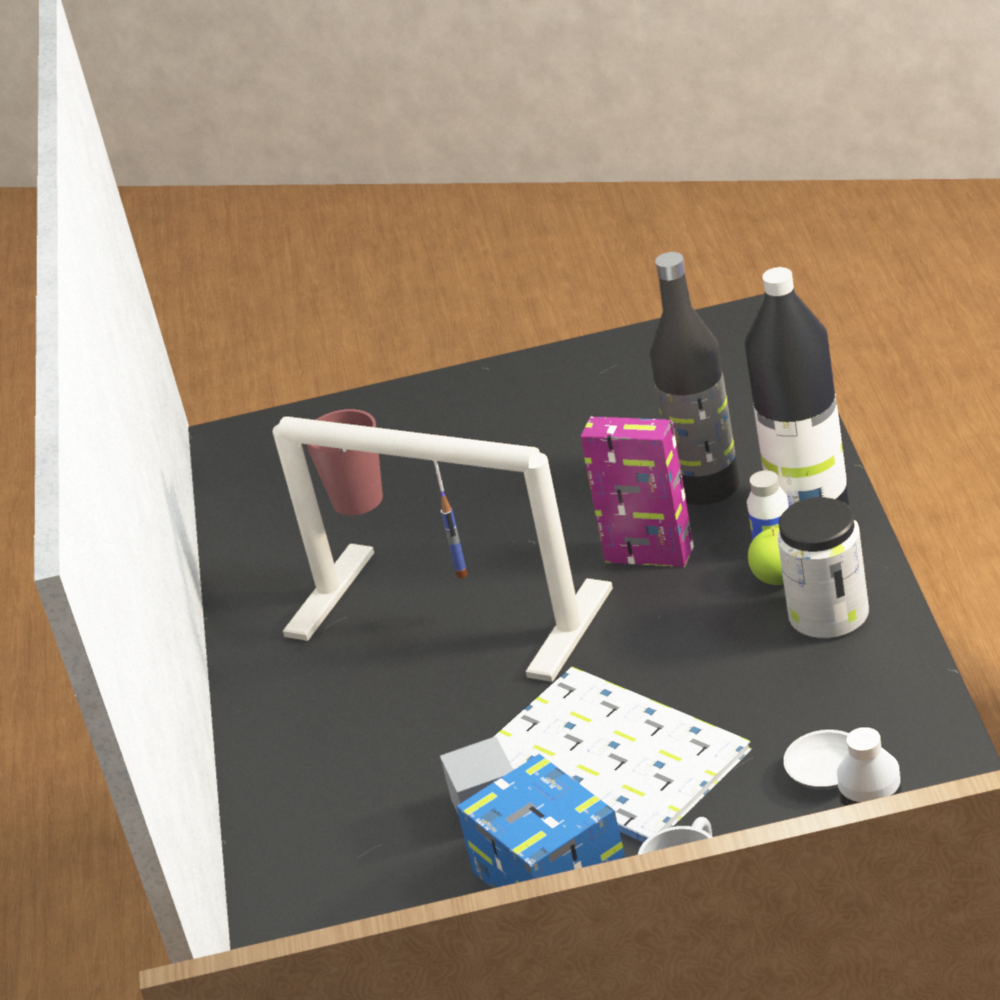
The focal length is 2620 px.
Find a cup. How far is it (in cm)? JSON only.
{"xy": [349, 468], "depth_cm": 280.7}
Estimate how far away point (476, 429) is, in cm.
315.9
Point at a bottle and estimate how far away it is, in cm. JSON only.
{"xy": [692, 390], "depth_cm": 286.3}
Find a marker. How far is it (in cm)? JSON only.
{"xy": [453, 538], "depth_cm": 279.1}
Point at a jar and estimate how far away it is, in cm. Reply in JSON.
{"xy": [822, 567], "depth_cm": 266.4}
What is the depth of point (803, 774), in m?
2.56
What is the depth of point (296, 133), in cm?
554.2
